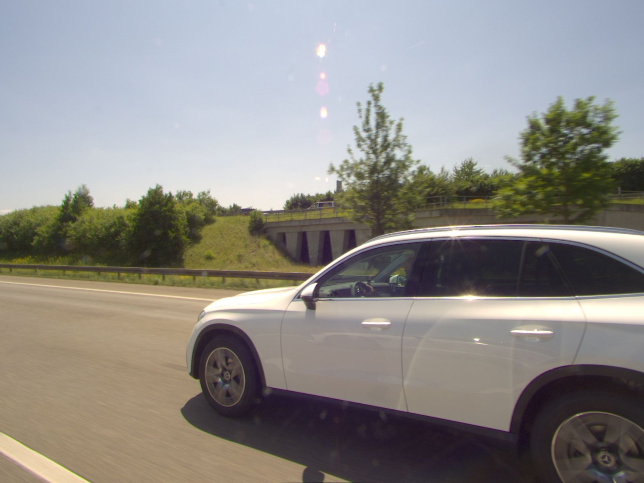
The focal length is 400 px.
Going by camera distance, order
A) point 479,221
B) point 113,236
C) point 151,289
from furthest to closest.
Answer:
point 113,236
point 479,221
point 151,289

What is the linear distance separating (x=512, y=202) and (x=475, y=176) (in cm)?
4189

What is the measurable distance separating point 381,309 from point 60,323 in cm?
857

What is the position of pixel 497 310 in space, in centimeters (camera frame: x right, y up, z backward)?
(138, -52, -307)

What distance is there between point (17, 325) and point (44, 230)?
4477 centimetres

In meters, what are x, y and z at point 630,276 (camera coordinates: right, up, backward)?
(1.77, -0.19, -2.24)

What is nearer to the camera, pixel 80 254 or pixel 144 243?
pixel 144 243

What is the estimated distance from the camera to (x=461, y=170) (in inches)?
2289

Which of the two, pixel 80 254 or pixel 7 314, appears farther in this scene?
pixel 80 254

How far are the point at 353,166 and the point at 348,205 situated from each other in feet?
7.57

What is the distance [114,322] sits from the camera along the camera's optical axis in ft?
28.9

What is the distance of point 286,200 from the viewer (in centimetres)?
6735

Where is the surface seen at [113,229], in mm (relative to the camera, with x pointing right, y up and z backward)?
(-19549, 1106, -37408)

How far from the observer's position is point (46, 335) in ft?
24.2

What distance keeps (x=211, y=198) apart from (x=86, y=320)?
132 feet

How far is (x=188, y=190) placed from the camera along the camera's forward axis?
170 feet

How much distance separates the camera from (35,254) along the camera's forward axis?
50025 mm

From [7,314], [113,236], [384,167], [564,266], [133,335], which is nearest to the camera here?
[564,266]

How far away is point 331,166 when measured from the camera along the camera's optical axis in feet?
70.4

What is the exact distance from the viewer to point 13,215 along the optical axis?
186 ft

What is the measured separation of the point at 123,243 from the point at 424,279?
124 feet

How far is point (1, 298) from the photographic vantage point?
44.5ft

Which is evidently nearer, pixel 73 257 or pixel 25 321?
pixel 25 321
